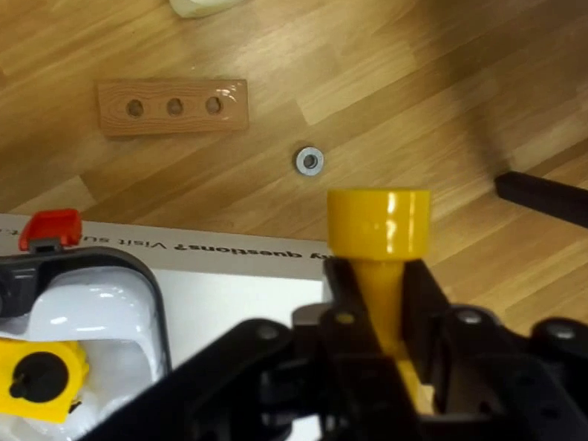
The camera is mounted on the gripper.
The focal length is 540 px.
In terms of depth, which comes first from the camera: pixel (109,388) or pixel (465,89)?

pixel (109,388)

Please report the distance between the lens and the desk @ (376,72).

18.8 inches

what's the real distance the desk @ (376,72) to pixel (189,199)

7.7 inches

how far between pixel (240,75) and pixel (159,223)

5.7 inches

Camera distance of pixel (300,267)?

16.4 inches

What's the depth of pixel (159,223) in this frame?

18.6 inches

